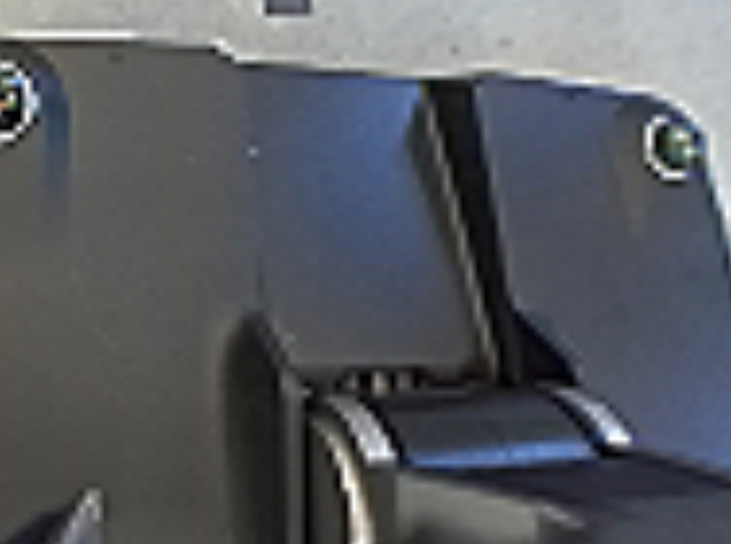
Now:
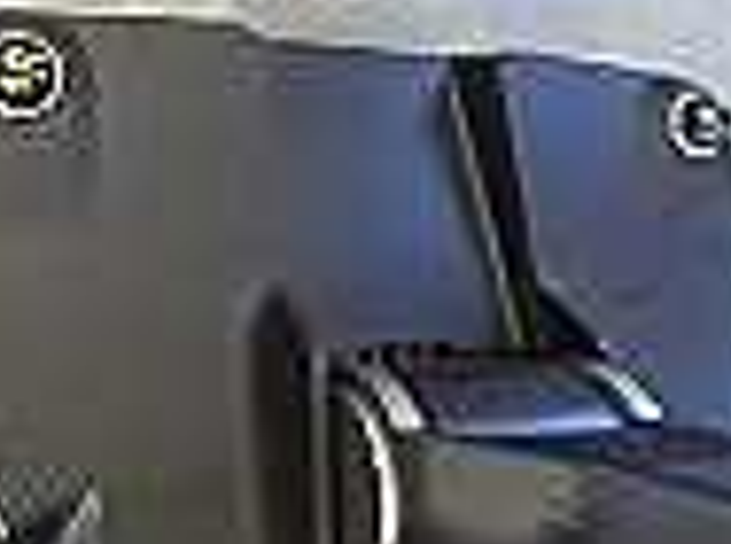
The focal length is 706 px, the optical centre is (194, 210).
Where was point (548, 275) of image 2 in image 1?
[523, 300]
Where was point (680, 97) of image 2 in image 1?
[652, 121]
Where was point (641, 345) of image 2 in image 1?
[614, 367]
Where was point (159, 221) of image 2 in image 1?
[132, 248]
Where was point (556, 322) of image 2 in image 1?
[531, 346]
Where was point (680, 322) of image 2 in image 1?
[655, 345]
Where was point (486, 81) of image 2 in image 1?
[462, 105]
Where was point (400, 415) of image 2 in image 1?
[369, 445]
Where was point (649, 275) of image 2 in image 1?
[624, 299]
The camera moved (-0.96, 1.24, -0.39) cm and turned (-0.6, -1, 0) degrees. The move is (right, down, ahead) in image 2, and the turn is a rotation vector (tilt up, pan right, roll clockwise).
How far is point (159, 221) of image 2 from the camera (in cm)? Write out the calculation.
Match in image 1: (132, 248)
Lens distortion: small
Corrected for the turn = (132, 248) rotated by (0.6, 1, 0) degrees = (144, 241)
Shift in y = 241 − 221 = 20 px
Pixels from centre = 241 − 210 = 31 px
Depth = (focal length × move down − pixels from centre × move ahead) / shift = (706 × 1.24 − 31 × (-0.39)) / 20 = (875.44 − (-12.09)) / 20 = 887.53 / 20 = 44.4 cm
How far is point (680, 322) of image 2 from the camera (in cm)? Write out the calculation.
Match in image 1: (655, 345)
Lens distortion: small
Corrected for the turn = (655, 345) rotated by (0.6, 1, 0) degrees = (672, 339)
Shift in y = 339 − 322 = 17 px
Pixels from centre = 339 − 210 = 129 px
Depth = (focal length × move down − pixels from centre × move ahead) / shift = (706 × 1.24 − 129 × (-0.39)) / 17 = (875.44 − (-50.31)) / 17 = 925.75 / 17 = 54.5 cm
